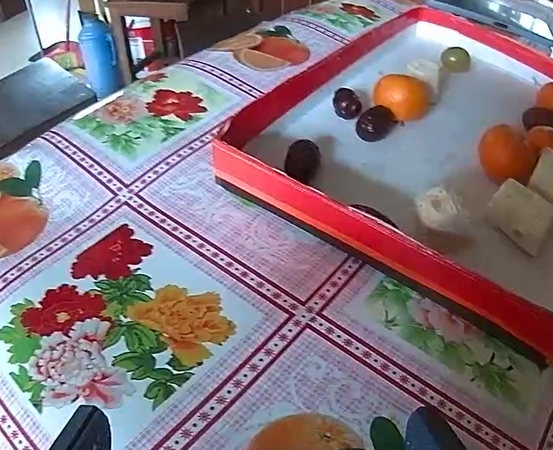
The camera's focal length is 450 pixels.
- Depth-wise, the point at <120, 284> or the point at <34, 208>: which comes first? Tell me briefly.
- The closer one is the point at <120, 284>.
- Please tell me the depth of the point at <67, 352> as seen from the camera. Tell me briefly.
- Roughly 6.6 in.
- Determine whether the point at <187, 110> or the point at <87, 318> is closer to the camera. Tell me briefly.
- Going with the point at <87, 318>.
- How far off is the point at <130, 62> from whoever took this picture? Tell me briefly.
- It's roughly 60.6 in from the lens.
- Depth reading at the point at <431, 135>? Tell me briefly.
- It's roughly 11.1 in from the lens.
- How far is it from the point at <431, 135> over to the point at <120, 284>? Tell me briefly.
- Roughly 8.3 in in a straight line.
